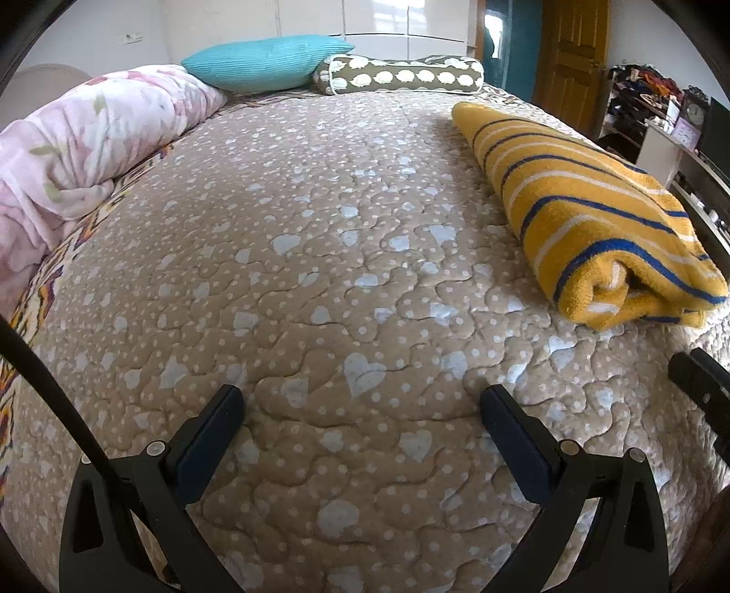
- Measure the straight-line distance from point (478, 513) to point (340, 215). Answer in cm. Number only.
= 18.0
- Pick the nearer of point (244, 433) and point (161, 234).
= point (244, 433)
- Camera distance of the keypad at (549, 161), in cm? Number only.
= keypad not visible
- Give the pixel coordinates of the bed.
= (329, 256)
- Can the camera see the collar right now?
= no
